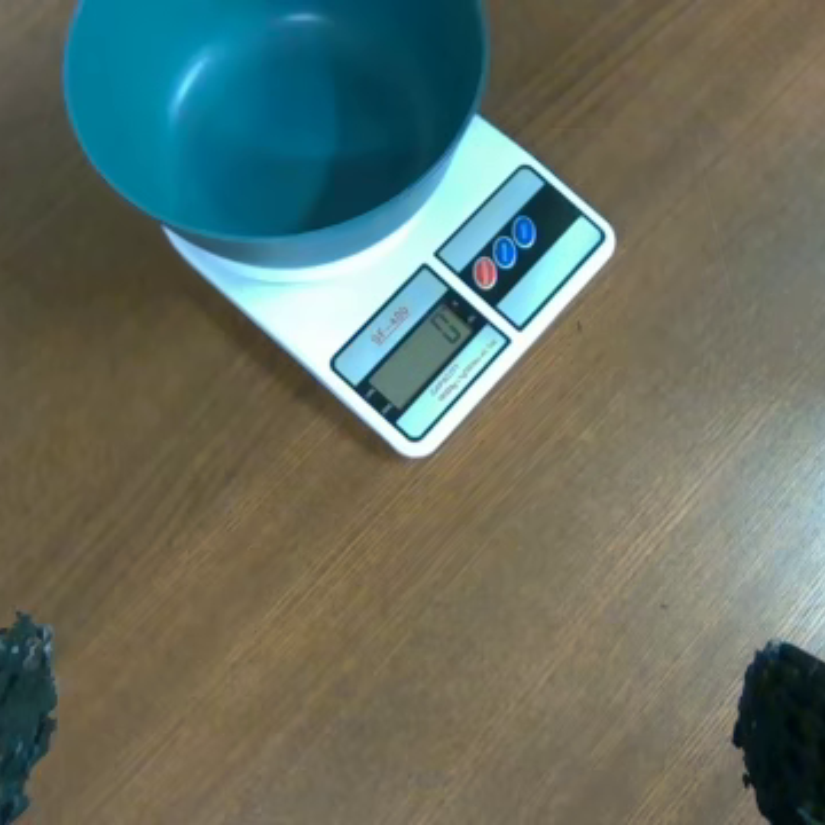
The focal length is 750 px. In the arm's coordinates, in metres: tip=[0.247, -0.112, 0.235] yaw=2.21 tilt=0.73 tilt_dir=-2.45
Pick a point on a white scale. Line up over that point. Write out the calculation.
White scale: at (411, 319)
Spot straight below the gripper: (429, 639)
Error right in the picture ≈ -0.008 m
Error up in the picture ≈ 0.145 m
Picture right, in the arm's axes = (cos(yaw), sin(yaw)) = (cos(2.21), sin(2.21)) = (-0.597, 0.803)
Picture up, in the arm's axes = (-sin(yaw), cos(yaw)) = (-0.803, -0.597)
Move = error right × picture right + error up × picture up = -0.008 × (-0.597, 0.803) + 0.145 × (-0.803, -0.597) = (-0.112, -0.093) m
Goal = tip + move = (0.247, -0.112) + (-0.112, -0.093) = (0.135, -0.205) m
Length of the move = √((-0.112)² + (-0.093)²) = 0.146 m
Already lined up (within 0.02 m)? 0.146 ≥ 0.02, so no
